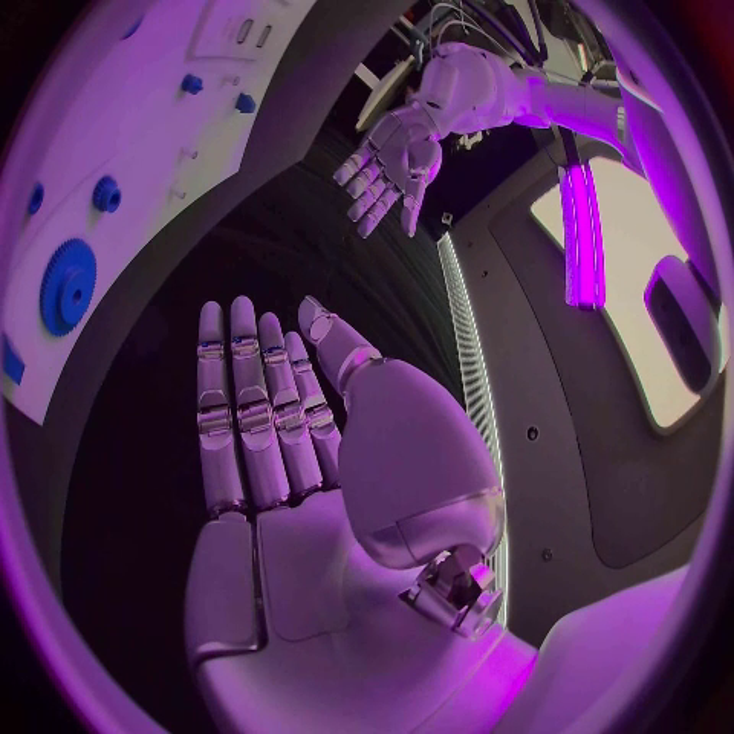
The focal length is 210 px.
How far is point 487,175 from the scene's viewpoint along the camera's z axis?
78.15 inches

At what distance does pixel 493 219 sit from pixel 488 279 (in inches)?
30.97

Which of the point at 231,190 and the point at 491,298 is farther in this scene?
the point at 491,298

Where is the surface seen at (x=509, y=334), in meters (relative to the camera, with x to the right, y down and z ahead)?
(1.192, -0.209, 1.404)

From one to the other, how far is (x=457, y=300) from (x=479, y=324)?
399mm

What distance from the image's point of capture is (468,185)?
2.138m

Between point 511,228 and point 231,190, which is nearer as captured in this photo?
point 231,190

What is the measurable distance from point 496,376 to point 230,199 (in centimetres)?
173.2

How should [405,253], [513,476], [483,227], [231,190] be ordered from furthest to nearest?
1. [483,227]
2. [405,253]
3. [513,476]
4. [231,190]

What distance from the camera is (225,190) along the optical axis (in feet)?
0.901

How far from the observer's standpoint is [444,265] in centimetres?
238.3

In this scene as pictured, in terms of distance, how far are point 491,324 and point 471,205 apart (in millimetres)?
1713

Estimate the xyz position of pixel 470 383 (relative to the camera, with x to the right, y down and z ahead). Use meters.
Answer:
(0.885, 0.108, 1.549)

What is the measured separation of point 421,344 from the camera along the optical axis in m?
1.276

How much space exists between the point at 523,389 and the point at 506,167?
2446 mm

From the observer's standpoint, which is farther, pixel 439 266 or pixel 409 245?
pixel 439 266

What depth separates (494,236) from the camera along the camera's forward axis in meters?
1.829

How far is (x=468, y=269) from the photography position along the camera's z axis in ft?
6.627

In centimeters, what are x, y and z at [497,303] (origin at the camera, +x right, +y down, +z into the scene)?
(122.1, -45.3, 158.8)

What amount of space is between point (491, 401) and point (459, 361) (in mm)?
419

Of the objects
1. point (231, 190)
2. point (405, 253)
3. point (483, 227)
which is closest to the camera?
point (231, 190)

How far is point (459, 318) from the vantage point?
188.8cm

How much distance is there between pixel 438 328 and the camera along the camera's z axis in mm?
1560
